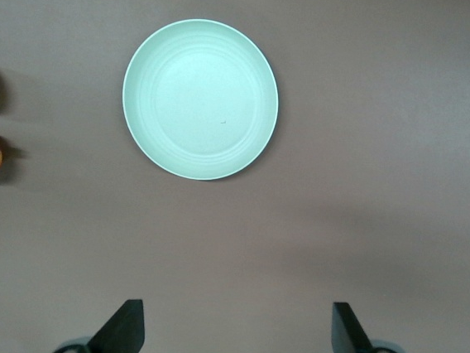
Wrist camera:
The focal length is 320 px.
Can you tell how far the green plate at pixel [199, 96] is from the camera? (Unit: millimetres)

It's 483 millimetres away.

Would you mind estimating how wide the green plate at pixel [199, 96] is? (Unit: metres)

About 0.23 metres.

